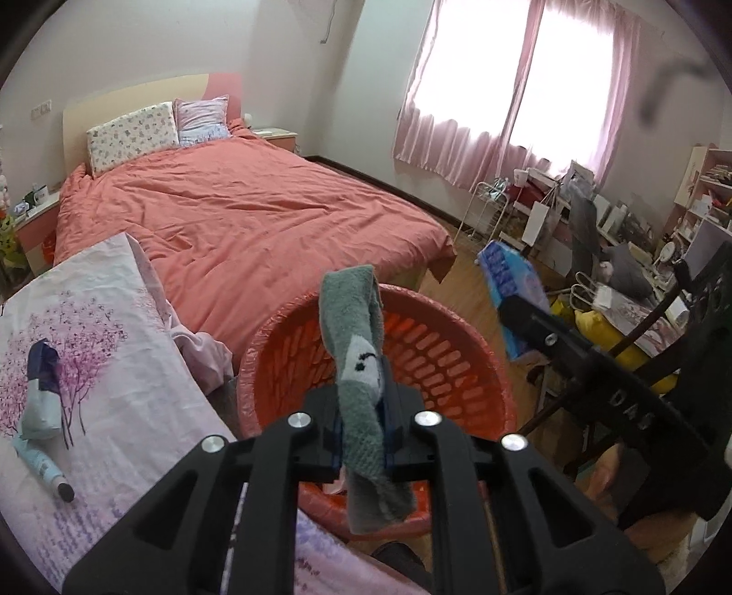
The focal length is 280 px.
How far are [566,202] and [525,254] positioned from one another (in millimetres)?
449

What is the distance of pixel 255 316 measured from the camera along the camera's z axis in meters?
0.580

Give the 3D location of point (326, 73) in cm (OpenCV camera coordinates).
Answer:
(-39.6, -233.5, 222.0)

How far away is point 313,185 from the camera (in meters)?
1.190

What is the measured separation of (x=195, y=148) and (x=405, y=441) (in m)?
1.977

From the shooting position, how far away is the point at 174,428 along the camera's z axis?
15.7cm

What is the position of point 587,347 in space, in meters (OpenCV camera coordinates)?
(0.091, 0.020, 0.087)

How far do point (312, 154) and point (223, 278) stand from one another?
2.723 m

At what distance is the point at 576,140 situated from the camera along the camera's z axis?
1299 millimetres

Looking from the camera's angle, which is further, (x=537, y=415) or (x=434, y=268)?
(x=434, y=268)

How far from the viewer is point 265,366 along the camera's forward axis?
0.253 metres

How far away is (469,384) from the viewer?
32.1 cm

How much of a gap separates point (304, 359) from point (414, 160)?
2.351 meters

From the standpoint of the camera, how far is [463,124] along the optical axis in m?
1.823

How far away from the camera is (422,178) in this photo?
2336 millimetres

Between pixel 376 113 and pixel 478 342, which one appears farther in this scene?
pixel 376 113

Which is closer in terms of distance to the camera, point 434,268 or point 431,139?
point 434,268
